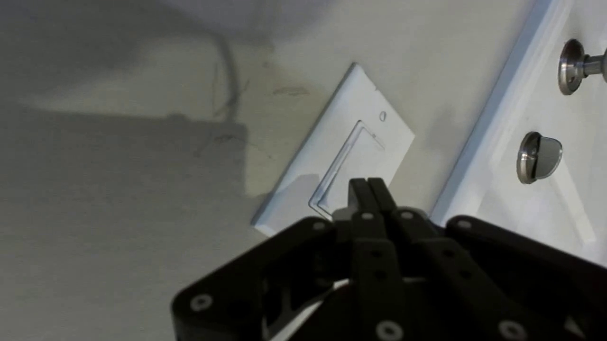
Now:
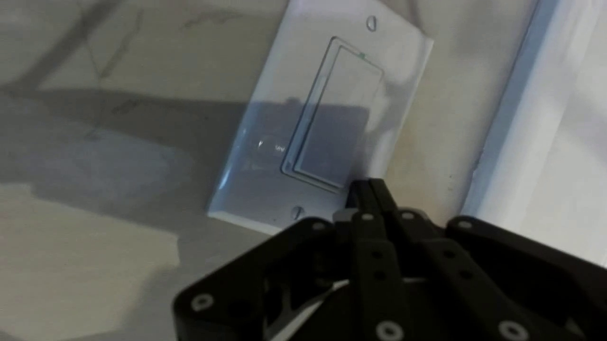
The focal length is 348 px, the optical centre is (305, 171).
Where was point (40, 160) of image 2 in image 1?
[159, 164]
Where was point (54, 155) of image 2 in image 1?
[169, 162]
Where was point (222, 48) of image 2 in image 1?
[291, 112]
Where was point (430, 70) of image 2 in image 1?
[409, 154]
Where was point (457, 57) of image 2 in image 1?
[426, 148]
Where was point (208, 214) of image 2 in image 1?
[255, 226]
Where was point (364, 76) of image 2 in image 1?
[372, 149]
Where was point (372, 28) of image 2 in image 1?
[382, 119]
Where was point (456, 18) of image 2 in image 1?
[430, 123]
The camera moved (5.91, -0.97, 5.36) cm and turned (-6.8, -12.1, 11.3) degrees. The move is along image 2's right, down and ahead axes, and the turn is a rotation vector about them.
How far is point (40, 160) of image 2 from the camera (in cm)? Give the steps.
In image 1: (159, 164)
Lens distortion: small
Without the rotation = (159, 164) rotated by (6.8, 12.1, -11.3) degrees = (236, 144)
Shift in x = 236 - 40 = 196 px
Pixels from centre = 236 - 305 = -69 px
Depth = (focal length · move right - pixels from centre · move ahead) / shift = (348 · 5.91 - (-69) · 5.36) / 196 = (2056.68 - (-369.84)) / 196 = 2426.52 / 196 = 12.4 cm
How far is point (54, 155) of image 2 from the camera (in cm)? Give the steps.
In image 1: (169, 162)
Lens distortion: small
Without the rotation = (169, 162) rotated by (6.8, 12.1, -11.3) degrees = (244, 141)
Shift in x = 244 - 54 = 190 px
Pixels from centre = 244 - 305 = -61 px
Depth = (focal length · move right - pixels from centre · move ahead) / shift = (348 · 5.91 - (-61) · 5.36) / 190 = (2056.68 - (-326.96)) / 190 = 2383.64 / 190 = 12.5 cm
